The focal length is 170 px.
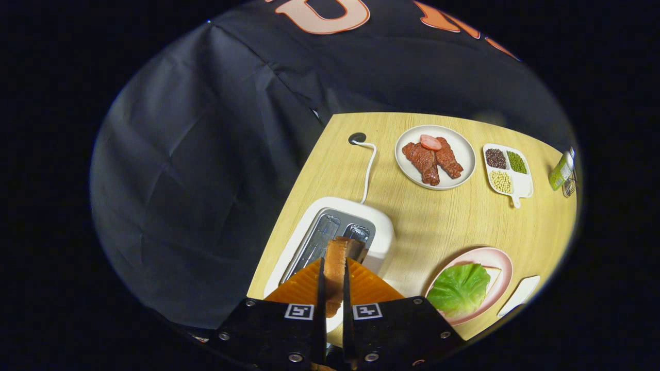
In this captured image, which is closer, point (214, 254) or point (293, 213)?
point (293, 213)

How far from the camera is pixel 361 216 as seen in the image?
19.4cm

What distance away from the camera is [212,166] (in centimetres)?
56.5

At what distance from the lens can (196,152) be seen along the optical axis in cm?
49.0

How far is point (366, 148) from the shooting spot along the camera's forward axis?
467 millimetres

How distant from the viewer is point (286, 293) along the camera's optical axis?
0.084 metres

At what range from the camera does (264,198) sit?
813 millimetres

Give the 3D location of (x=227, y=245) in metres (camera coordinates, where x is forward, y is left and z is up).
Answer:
(0.644, 0.511, -0.289)

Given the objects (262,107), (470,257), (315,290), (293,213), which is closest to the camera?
(315,290)

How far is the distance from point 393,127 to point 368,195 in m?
0.268

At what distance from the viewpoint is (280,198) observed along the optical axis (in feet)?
2.942

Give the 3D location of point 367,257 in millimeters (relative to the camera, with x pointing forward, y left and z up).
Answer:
(165, -34, -79)

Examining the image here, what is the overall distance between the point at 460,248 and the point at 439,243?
0.050m

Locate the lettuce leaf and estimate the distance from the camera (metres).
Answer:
(459,289), 0.192 metres

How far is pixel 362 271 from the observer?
11.8 cm

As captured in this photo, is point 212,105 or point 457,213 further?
point 212,105

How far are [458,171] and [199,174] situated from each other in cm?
85.4

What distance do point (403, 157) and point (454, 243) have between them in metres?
0.261
